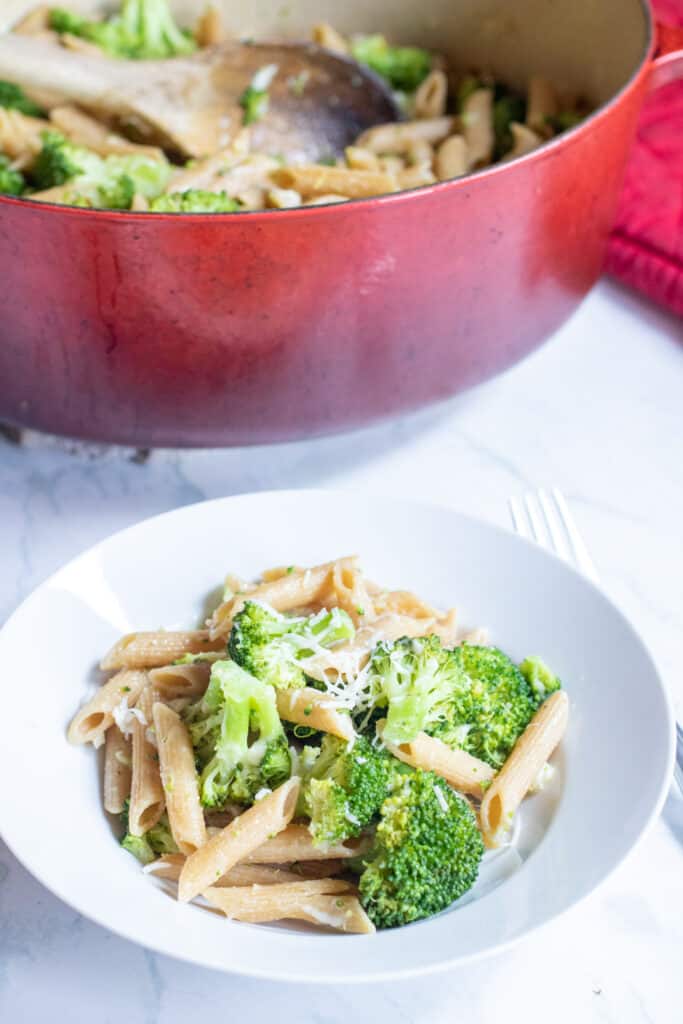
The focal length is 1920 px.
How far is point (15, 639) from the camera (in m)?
0.618
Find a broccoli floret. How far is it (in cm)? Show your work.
Position in the image: (452, 695)
Endpoints: (370, 673), (529, 718)
Size in pixels = √((529 − 370)² + (718 − 673)²) = 165 px
True size ≈ 5.2 cm
Depth = focal length × true size ÷ size in pixels = 1920 × 5.2 ÷ 165 = 60.5 cm
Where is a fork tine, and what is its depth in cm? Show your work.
Position in the image: (574, 538)
Endpoints: (554, 487), (593, 582)
Size in pixels = √((593 − 554)² + (582 − 487)²) = 103 px
True size ≈ 3.7 cm
Depth = focal length × true size ÷ size in pixels = 1920 × 3.7 ÷ 103 = 69.0 cm
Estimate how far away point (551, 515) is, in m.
0.712
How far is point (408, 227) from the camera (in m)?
0.673
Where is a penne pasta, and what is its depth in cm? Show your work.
Position in the image: (245, 871)
Endpoints: (146, 869), (335, 873)
Size in pixels = √((335 − 146)² + (873 − 869)²) = 189 px
True size ≈ 5.7 cm
Depth = focal length × true size ÷ size in pixels = 1920 × 5.7 ÷ 189 = 57.9 cm
